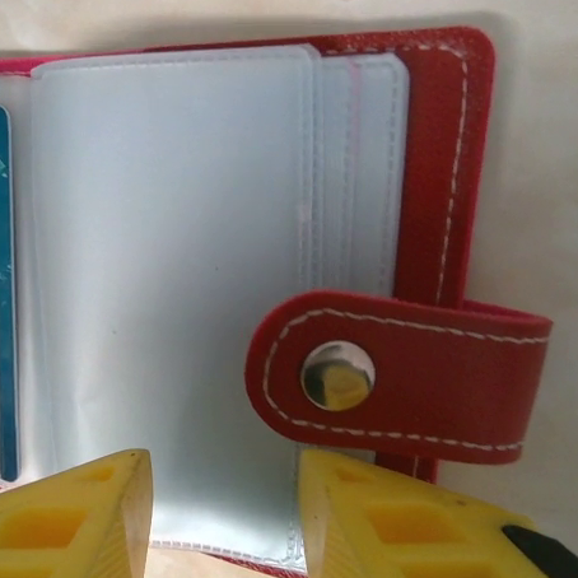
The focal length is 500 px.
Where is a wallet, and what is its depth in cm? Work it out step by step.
Position in the image: (187, 253)
Endpoints: (169, 47), (200, 551)
Apparent size = √((200 - 169)² + (551 - 47)²) = 505 px
Actual size ≈ 9.7 cm
Distance = focal length · actual size / apparent size = 500 · 9.7 / 505 = 9.6 cm
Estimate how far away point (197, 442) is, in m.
0.096
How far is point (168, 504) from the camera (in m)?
0.102
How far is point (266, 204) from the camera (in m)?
0.082
